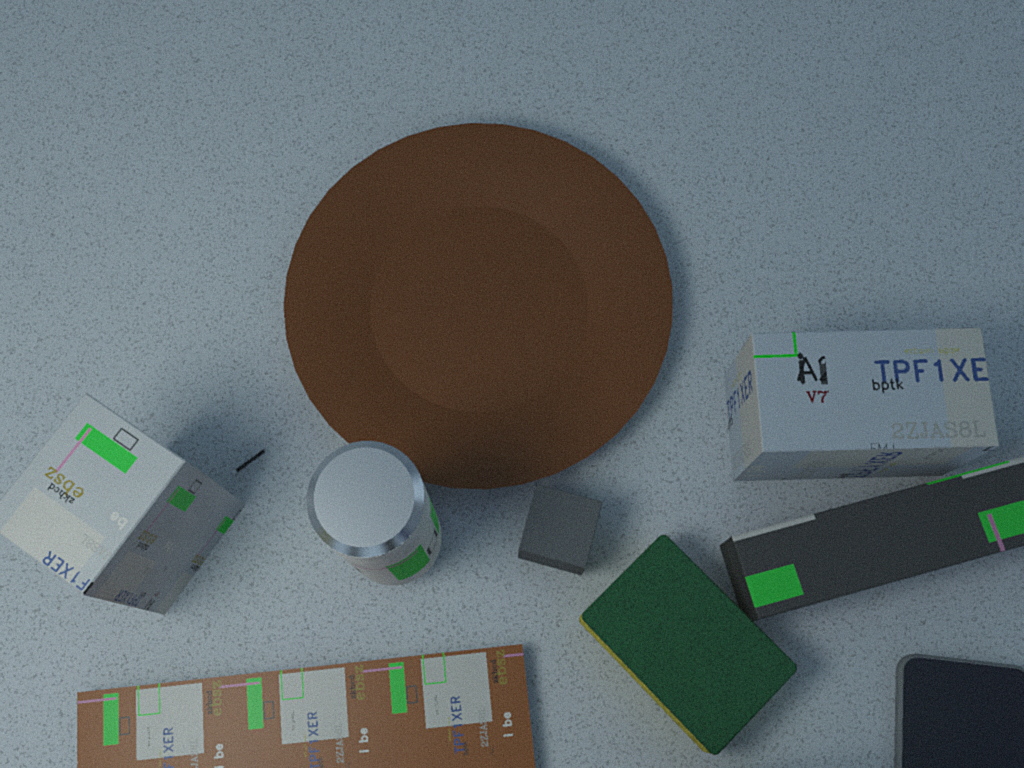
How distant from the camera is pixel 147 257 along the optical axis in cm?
66.8

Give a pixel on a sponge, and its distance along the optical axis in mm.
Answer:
(688, 645), 575 mm

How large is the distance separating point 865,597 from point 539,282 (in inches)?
10.16

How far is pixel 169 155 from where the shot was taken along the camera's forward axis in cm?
68.7

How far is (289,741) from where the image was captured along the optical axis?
57.9 cm

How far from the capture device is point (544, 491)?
0.591 metres

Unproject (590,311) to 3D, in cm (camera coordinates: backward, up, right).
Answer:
(-65.3, 4.3, 4.6)

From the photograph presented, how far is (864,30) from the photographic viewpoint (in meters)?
0.711

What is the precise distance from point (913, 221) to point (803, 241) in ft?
0.228

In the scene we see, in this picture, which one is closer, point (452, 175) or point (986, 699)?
point (986, 699)

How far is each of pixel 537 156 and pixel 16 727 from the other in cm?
43.5

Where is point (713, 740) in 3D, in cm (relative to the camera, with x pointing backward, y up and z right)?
(-56.2, -18.2, 10.3)

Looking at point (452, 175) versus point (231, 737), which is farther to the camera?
point (452, 175)

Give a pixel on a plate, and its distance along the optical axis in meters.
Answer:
(479, 304), 0.655 meters

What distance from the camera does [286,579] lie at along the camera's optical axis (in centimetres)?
61.5

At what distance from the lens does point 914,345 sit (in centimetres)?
56.9

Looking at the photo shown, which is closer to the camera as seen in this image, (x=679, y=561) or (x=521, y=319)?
(x=679, y=561)

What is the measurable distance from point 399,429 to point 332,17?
28.2 cm

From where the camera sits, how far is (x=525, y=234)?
667 mm
